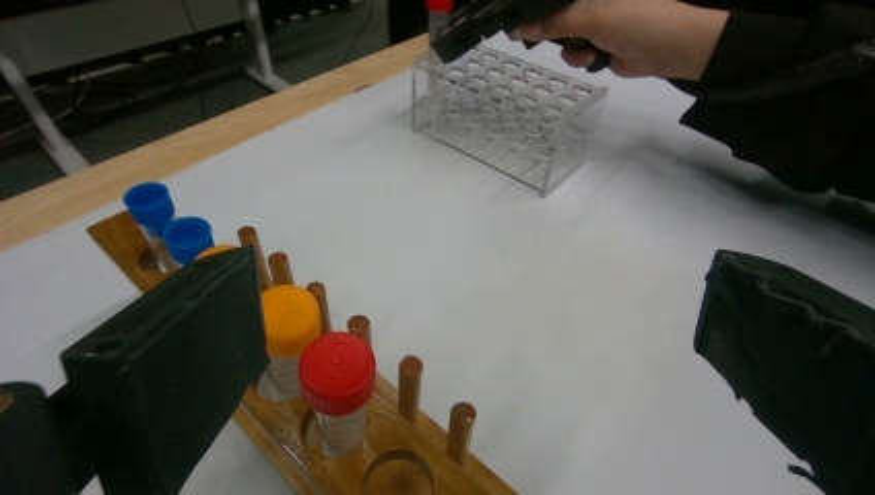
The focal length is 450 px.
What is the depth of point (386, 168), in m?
0.41
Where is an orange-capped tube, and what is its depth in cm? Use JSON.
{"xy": [289, 304], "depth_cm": 14.1}
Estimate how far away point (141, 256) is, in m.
0.21
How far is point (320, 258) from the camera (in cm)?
32.6
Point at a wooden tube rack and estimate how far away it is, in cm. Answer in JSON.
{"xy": [411, 460], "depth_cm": 15.1}
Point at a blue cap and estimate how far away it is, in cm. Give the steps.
Pixel: (147, 201)
Opposite edges: (135, 215), (168, 191)
Apparent span = √((168 - 135)² + (215 - 191)²) = 41 px
Physical span ≈ 1.6 cm
Depth = focal length × physical span / apparent span = 450 × 1.6 / 41 = 17.6 cm
